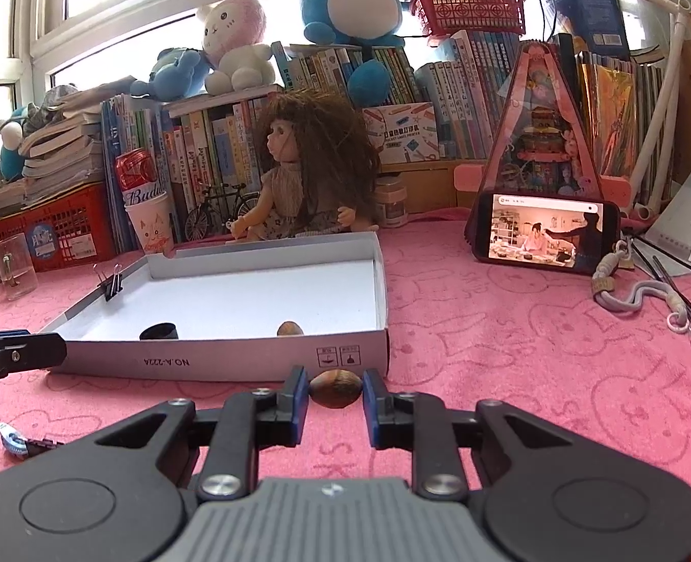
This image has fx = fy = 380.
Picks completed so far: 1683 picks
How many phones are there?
There is one phone.
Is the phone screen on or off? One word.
On
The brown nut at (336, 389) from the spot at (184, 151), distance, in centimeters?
62.3 centimeters
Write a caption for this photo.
A gripper holds a small brown object near a shallow white box on a cluttered pink-covered table.
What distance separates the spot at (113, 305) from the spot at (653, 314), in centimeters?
54.9 centimeters
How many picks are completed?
1683 picks have been completed so far.
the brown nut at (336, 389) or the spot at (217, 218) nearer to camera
The brown nut at (336, 389)
